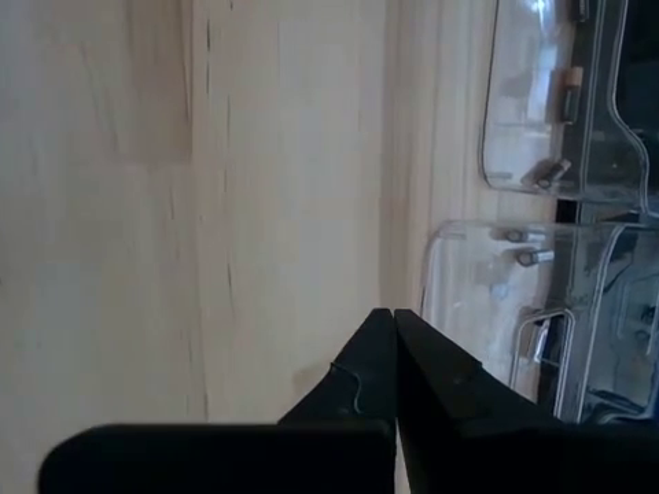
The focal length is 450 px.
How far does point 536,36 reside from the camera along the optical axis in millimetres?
353

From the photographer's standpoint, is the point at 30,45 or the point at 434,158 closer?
the point at 30,45

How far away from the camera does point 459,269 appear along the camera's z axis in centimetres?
32.0

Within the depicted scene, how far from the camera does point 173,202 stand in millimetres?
168

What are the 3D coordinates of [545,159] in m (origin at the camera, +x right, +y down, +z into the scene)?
(0.198, -0.080, 0.399)

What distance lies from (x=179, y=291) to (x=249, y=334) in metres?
0.04

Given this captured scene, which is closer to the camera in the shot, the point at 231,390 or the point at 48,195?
the point at 48,195

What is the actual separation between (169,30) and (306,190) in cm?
8.5

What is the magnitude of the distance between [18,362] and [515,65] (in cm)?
35.4

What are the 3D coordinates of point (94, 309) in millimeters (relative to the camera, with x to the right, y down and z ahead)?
(-80, 21, 155)

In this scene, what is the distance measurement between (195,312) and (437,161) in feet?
0.58

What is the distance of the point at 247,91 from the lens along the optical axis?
18.3 cm

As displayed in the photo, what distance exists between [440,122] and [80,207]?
20.9 cm

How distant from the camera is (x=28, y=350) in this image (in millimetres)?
143

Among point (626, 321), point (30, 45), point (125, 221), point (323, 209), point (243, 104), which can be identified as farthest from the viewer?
point (626, 321)

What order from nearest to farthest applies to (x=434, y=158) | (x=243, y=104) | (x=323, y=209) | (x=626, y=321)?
(x=243, y=104)
(x=323, y=209)
(x=434, y=158)
(x=626, y=321)

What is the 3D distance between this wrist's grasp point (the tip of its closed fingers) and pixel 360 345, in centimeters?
2.8

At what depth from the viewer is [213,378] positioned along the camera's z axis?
191mm

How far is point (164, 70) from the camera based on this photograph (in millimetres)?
159

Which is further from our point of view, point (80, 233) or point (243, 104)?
point (243, 104)

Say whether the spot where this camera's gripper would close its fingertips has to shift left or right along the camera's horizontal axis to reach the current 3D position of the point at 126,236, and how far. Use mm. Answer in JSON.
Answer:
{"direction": "left", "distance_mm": 86}

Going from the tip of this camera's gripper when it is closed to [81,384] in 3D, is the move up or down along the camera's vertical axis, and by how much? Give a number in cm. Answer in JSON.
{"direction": "down", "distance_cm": 2.8}

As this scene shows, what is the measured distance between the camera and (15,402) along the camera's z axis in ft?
0.47

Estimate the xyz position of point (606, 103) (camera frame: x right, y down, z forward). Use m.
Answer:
(0.258, -0.133, 0.403)

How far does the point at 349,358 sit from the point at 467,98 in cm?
26.6

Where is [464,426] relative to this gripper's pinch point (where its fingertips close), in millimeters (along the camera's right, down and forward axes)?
(2, 4, -53)

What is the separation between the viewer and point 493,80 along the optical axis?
1.034ft
